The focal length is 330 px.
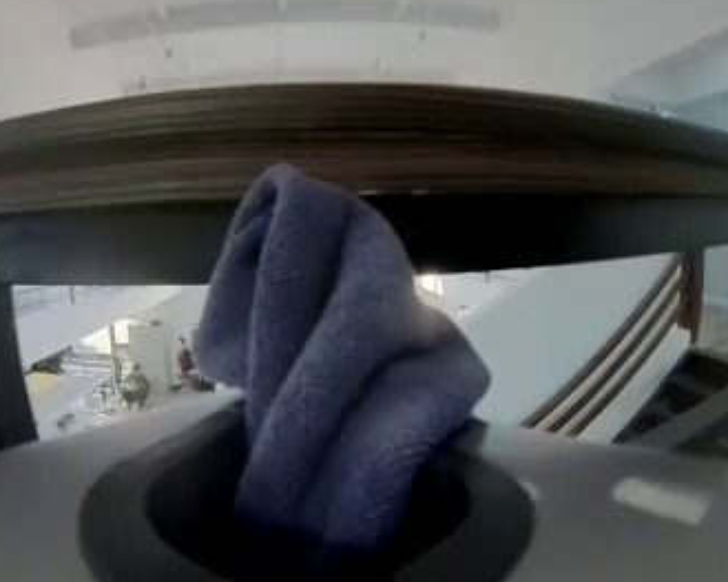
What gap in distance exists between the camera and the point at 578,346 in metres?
1.852

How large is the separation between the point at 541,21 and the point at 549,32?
0.615 feet

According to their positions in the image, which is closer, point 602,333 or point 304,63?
point 602,333

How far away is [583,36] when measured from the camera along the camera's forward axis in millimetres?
2307

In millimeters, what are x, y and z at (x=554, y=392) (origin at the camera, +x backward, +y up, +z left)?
(-1861, -597, -1089)

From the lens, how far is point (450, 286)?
5854 mm

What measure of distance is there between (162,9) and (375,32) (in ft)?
8.106

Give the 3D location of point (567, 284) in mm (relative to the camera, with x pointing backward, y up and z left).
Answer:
(-1774, 9, -1118)

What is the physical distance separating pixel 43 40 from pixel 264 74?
2.913 metres

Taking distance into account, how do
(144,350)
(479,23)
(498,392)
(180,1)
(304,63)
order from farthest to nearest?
(144,350) > (304,63) > (479,23) > (180,1) > (498,392)

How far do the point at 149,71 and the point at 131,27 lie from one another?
0.969 metres

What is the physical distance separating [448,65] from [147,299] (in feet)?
20.160

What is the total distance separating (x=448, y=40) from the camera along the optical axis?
3.597 meters

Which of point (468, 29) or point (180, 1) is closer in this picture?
point (180, 1)

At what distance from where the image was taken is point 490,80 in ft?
12.603

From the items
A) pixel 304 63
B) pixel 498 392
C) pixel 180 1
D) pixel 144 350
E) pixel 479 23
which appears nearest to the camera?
pixel 498 392

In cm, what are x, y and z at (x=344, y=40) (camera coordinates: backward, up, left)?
(-344.8, 306.1, 14.1)

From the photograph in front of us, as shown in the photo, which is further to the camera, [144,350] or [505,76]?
[144,350]

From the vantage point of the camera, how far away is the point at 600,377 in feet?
6.264

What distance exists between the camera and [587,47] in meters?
2.324

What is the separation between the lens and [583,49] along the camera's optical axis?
2.378m

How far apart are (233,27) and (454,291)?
5.018 meters

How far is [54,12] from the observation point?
1.818 meters
